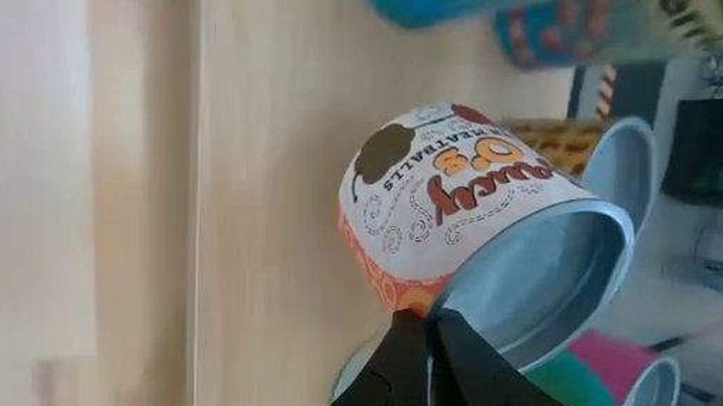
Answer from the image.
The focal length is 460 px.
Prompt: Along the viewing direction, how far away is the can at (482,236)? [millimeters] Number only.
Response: 98

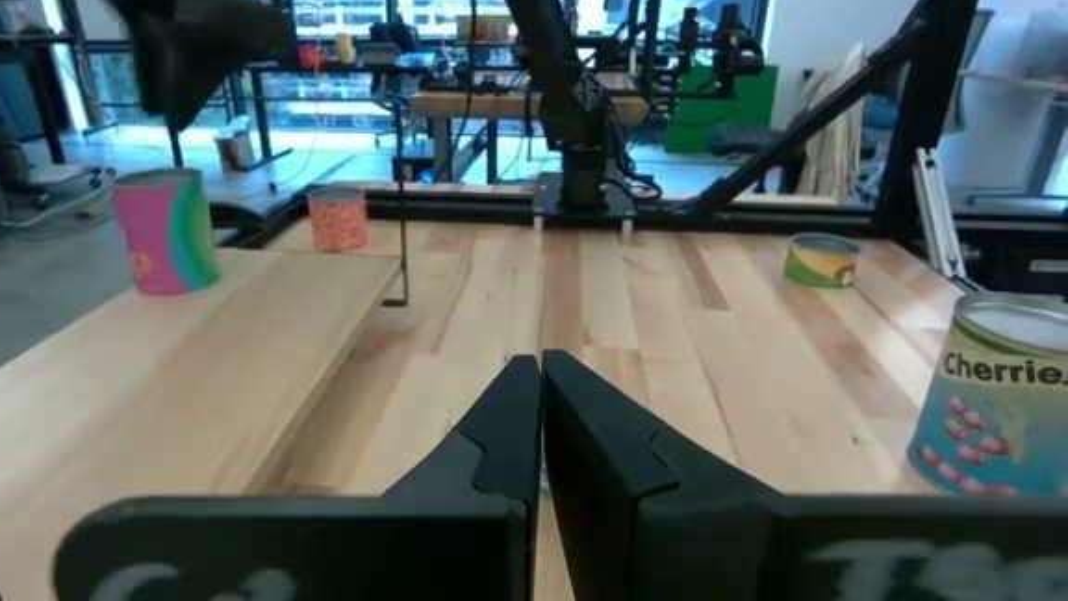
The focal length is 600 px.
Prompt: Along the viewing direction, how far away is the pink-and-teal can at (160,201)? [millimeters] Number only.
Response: 425

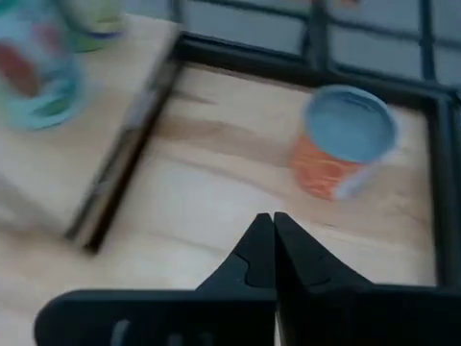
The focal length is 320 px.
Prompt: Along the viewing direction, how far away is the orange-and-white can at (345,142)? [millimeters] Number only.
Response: 222

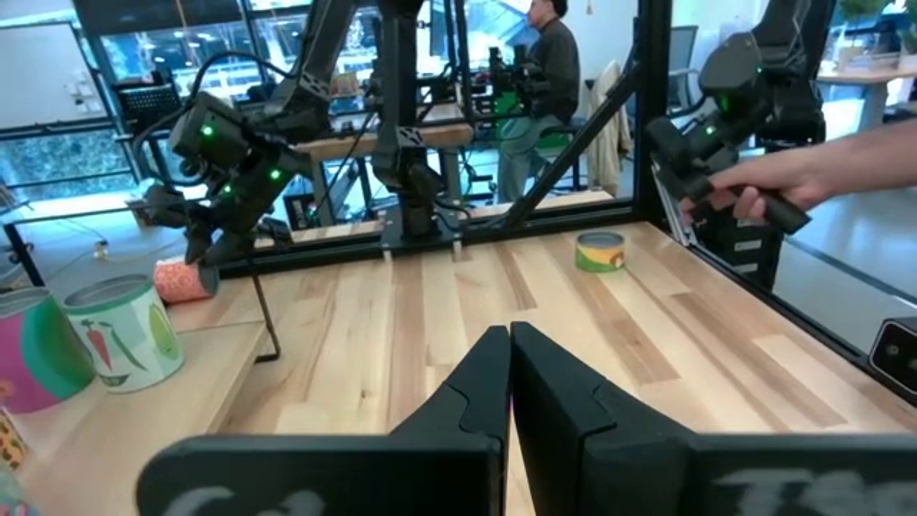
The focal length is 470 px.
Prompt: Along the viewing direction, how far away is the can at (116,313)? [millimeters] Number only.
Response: 358

